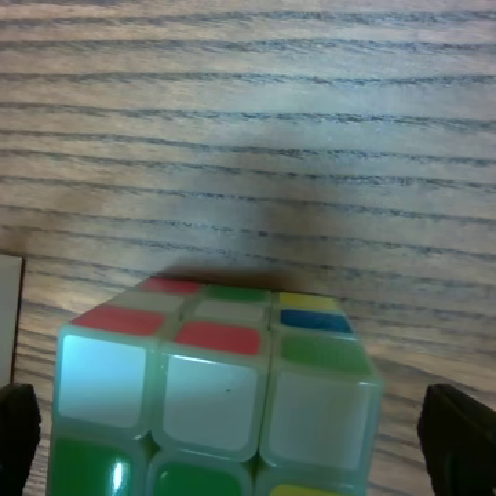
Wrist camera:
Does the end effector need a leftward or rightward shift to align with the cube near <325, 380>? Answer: For alignment with the cube near <325, 380>, the direction of travel is right.
